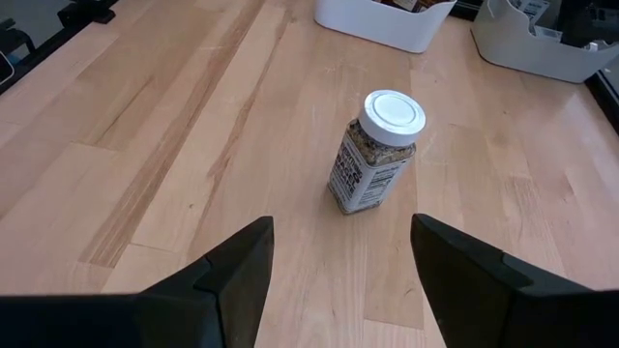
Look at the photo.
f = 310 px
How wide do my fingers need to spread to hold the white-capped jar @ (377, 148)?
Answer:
Looks like 54 mm.
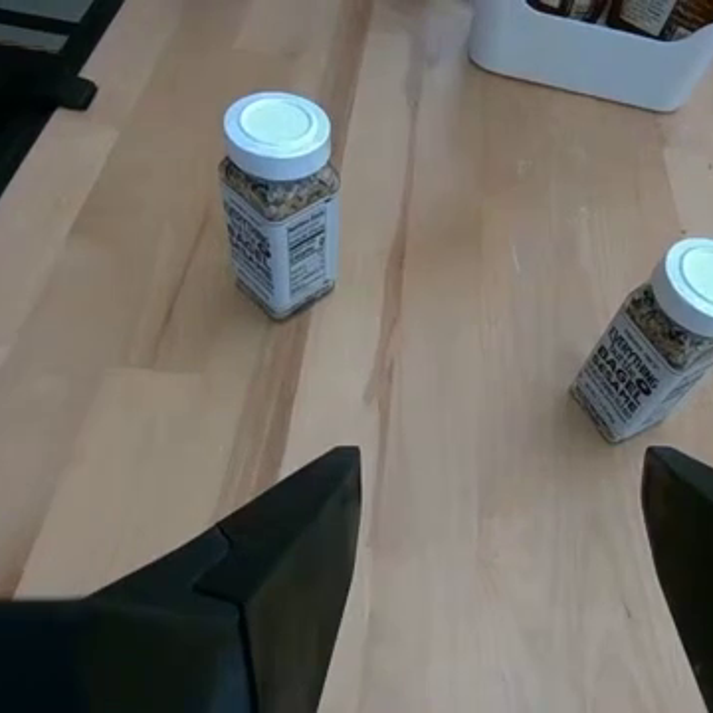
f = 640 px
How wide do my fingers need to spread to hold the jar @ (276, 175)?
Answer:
Looks like 52 mm.
